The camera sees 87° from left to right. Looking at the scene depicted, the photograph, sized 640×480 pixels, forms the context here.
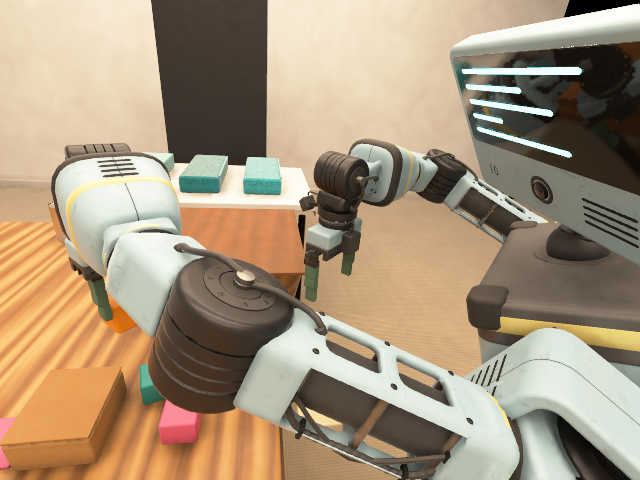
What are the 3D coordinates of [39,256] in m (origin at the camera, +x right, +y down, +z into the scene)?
(-0.890, 0.052, 1.075)

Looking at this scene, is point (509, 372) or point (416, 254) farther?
point (416, 254)

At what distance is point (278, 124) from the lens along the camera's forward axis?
4.31 metres

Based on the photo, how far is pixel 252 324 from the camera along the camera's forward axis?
232mm

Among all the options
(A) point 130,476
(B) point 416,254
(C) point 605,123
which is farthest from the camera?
(B) point 416,254

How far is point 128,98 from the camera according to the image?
393.7 centimetres

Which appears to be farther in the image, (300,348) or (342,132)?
(342,132)

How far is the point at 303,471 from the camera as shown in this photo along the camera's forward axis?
143.0 cm

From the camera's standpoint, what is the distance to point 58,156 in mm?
4095

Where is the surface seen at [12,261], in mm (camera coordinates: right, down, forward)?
(-942, 66, 1038)

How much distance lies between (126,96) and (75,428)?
14.256 feet

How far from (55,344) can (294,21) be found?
4.13 meters

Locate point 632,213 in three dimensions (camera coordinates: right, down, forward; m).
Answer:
(0.277, -0.024, 0.301)

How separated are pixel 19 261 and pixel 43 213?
316.2 cm

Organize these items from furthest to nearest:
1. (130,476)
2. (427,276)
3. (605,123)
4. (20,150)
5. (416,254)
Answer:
(20,150) > (416,254) > (427,276) > (130,476) > (605,123)

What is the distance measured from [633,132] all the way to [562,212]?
0.15 m

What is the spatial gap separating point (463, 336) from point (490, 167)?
2.05 m

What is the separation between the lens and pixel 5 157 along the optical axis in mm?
4014

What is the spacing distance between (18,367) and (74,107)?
4.28 m

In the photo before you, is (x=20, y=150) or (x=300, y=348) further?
(x=20, y=150)

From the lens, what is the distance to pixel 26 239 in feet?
3.82

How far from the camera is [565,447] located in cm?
27.6

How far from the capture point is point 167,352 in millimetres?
242
